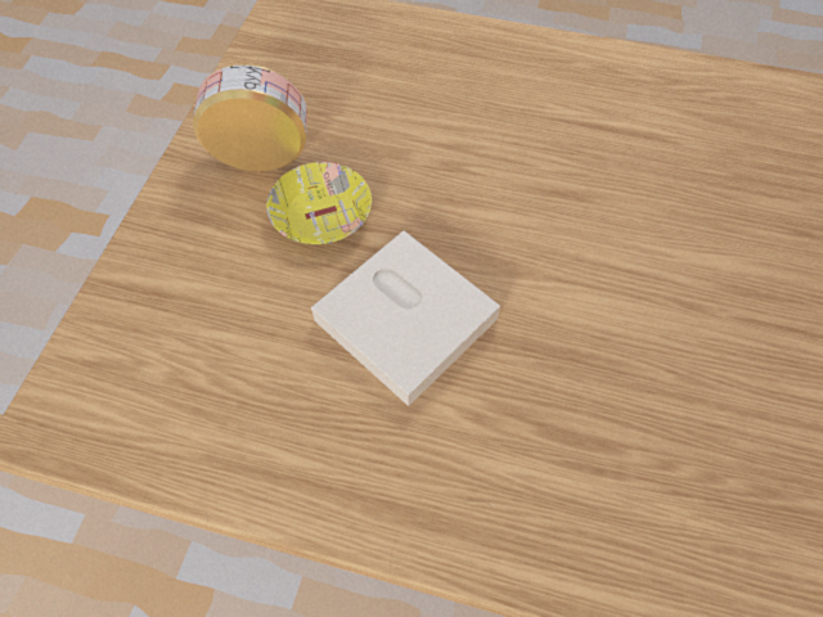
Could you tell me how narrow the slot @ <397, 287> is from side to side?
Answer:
0.8 inches
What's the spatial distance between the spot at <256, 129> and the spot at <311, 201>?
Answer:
2.7 inches
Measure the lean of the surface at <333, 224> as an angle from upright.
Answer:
90 deg
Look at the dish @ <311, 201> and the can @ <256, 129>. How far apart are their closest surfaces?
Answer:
0.3 inches
